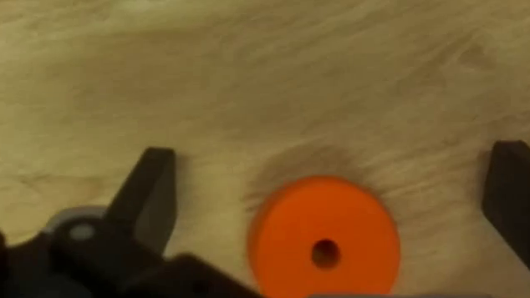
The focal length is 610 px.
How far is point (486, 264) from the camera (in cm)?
16.4
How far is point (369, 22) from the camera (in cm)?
16.3
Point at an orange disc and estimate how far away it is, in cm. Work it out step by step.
Pixel: (323, 238)
Endpoints: (248, 246), (396, 230)
Size in the image = sqrt((396 - 248)^2 + (246 - 230)^2) = 149 px
Actual size: about 3.8 cm
Depth = focal length * actual size / size in the image = 610 * 3.8 / 149 = 15.6 cm
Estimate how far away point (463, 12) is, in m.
0.164
